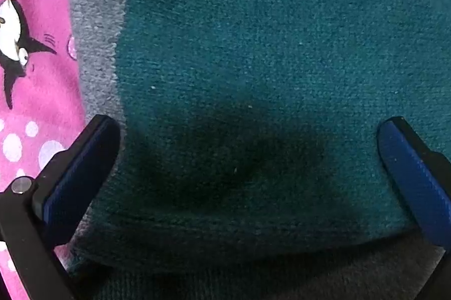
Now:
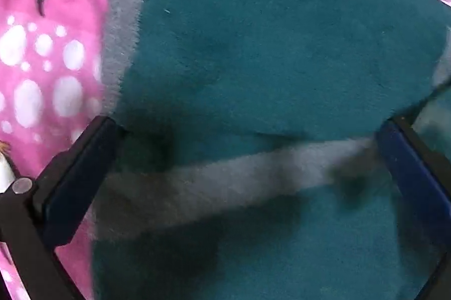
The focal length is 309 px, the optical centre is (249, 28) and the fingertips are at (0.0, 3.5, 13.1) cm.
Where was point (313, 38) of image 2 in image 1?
[398, 47]
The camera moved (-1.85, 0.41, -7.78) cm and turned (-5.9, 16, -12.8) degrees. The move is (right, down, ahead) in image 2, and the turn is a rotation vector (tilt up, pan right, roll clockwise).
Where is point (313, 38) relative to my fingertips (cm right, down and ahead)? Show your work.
Same point in image 1: (398, 47)
Lens distortion: too large to triangulate
Depth by eye ≈ 21.4 cm
Right of the camera = (x − centre x) × depth ÷ focal length = (313 − 249) × 21.4 ÷ 309 = 4.4 cm
Down from the camera = (y − centre y) × depth ÷ focal length = (38 − 28) × 21.4 ÷ 309 = 0.7 cm
From the fingertips = (right, down, depth) − fingertips = (4.4, 0.7, 21.4) − (0.0, 3.5, 13.1) = (4.4, -2.8, 8.3) cm
Would the fingertips close on that exact spot? no
